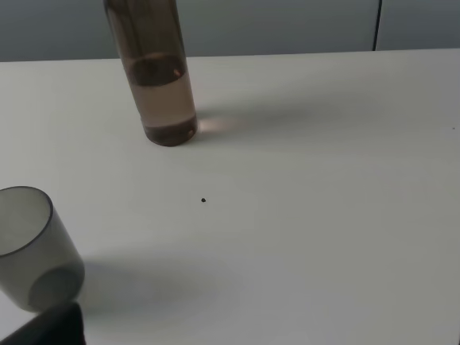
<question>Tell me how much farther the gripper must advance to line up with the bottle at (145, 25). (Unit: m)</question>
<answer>That'd be 0.377 metres.</answer>
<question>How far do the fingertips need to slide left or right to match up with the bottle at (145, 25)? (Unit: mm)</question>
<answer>Close to 93 millimetres left.</answer>
